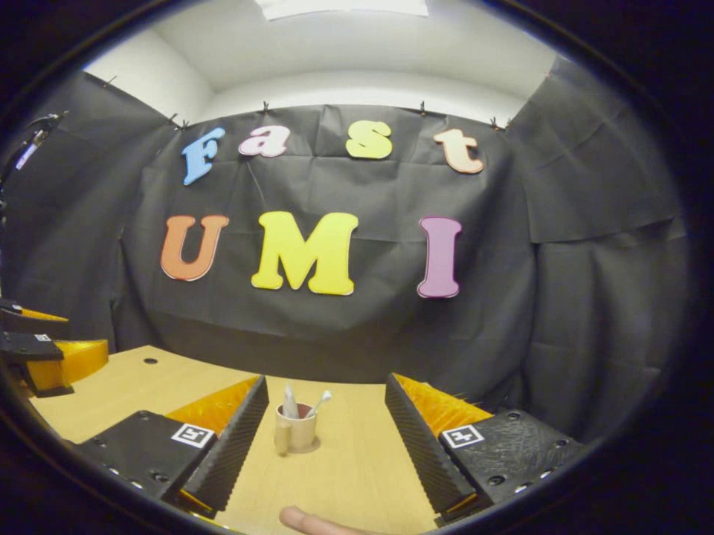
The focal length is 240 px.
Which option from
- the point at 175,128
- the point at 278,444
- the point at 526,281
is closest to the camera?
the point at 278,444

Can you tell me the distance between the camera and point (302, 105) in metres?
0.96

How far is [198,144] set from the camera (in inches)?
35.61

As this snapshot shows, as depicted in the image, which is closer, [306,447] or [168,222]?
[306,447]

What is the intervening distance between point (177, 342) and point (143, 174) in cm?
101.8

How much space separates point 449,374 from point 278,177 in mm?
1047

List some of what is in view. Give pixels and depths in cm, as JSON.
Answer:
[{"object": "thin round coaster", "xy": [314, 447], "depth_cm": 34.5}]

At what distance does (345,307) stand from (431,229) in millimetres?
410

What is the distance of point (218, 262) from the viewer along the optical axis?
0.76m

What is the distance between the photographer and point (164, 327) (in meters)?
0.69

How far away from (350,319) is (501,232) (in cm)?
66.7

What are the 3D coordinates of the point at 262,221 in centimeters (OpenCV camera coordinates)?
(-34.0, -19.6, 80.5)

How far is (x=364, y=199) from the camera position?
0.84 metres

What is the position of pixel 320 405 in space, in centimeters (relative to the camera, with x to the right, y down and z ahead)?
(-9.0, 43.4, 55.2)

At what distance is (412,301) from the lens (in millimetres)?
737

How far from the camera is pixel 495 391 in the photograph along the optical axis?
686mm

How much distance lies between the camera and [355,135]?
91.2cm

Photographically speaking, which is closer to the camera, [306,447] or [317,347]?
[306,447]
